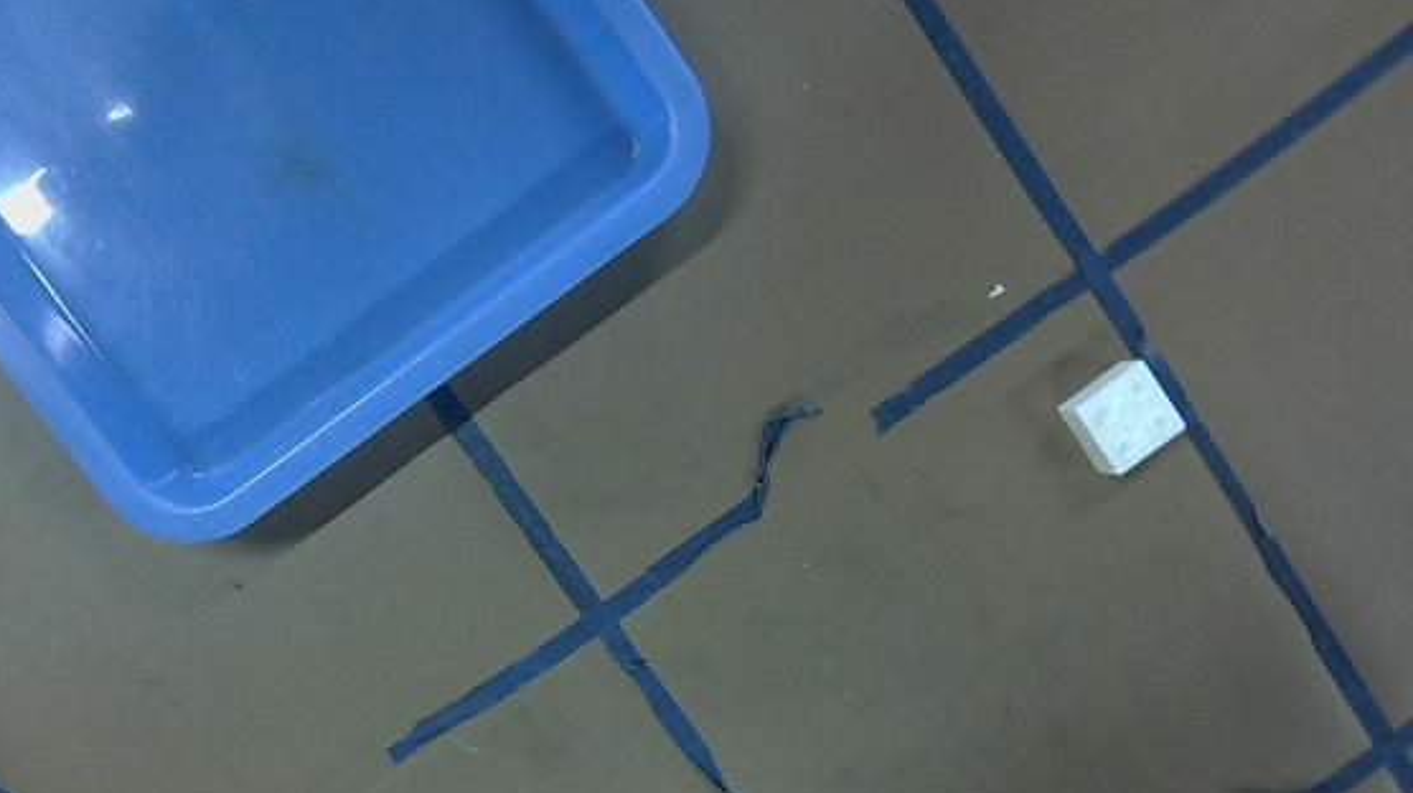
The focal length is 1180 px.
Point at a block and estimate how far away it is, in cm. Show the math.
Position in the image: (1122, 418)
Opposite edges: (1096, 380), (1147, 456)
Apparent span = √((1147 − 1096)² + (456 − 380)²) = 92 px
Physical span ≈ 3.5 cm
Distance from the camera = focal length × physical span / apparent span = 1180 × 3.5 / 92 = 44.9 cm
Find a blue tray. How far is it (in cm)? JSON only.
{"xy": [235, 202], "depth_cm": 45.2}
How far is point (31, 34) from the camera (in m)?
0.443
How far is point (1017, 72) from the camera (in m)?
0.454
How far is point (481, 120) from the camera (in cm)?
45.1
